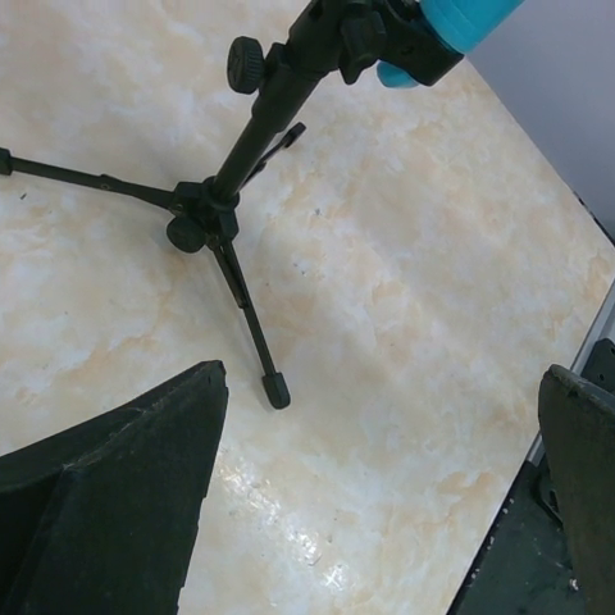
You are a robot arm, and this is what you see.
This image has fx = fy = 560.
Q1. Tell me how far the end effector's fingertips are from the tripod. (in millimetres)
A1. 132 mm

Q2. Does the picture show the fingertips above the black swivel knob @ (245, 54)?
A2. no

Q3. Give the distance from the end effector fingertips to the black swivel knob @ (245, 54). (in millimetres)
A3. 151 mm

